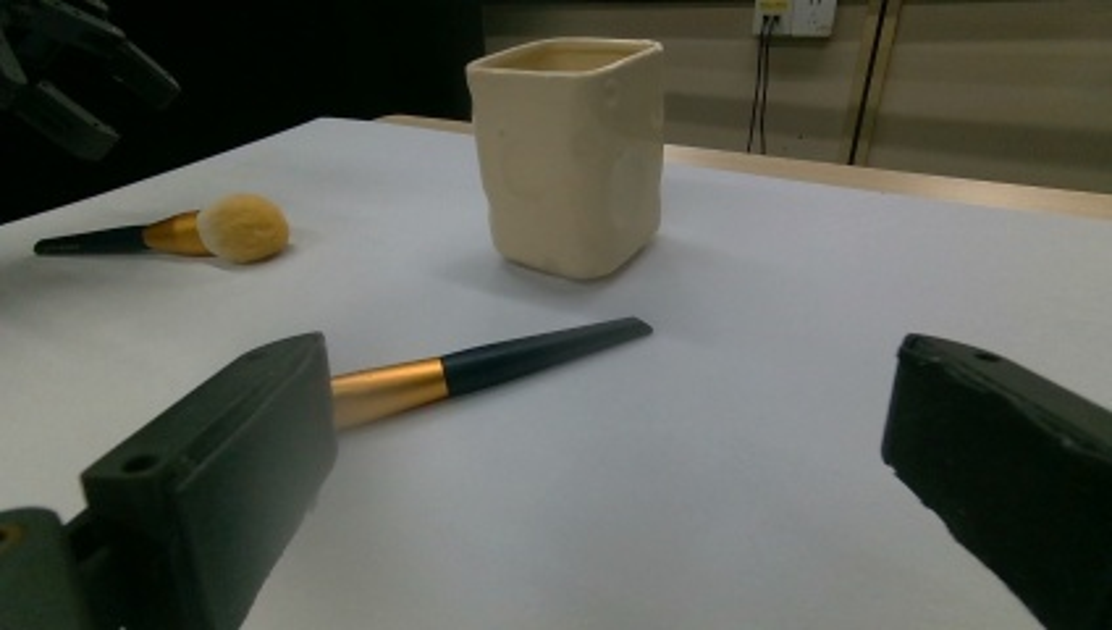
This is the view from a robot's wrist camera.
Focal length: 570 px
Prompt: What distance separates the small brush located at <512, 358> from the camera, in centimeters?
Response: Approx. 24.5 cm.

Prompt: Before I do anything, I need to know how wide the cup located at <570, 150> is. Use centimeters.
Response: Approx. 9.7 cm.

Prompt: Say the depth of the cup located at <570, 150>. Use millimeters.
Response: Approx. 262 mm.

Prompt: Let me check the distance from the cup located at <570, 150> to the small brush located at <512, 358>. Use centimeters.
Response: Approx. 9.9 cm.

